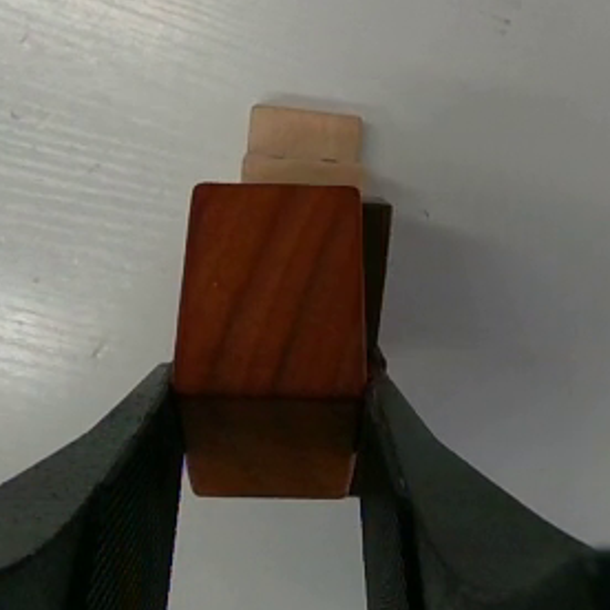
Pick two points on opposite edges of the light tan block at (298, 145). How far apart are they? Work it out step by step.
Actual size: about 3.2 cm
Endpoints: (247, 141), (363, 150)
Size in pixels = sqrt((363 - 247)^2 + (150 - 141)^2) = 116 px
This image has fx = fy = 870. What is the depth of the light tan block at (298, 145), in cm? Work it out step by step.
Depth = focal length * actual size / size in pixels = 870 * 3.2 / 116 = 24.0 cm
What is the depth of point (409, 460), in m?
0.101
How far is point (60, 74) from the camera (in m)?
0.244
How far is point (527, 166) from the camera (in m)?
0.254
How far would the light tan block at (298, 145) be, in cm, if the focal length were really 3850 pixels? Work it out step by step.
Depth = focal length * actual size / size in pixels = 3850 * 3.2 / 116 = 106.2 cm
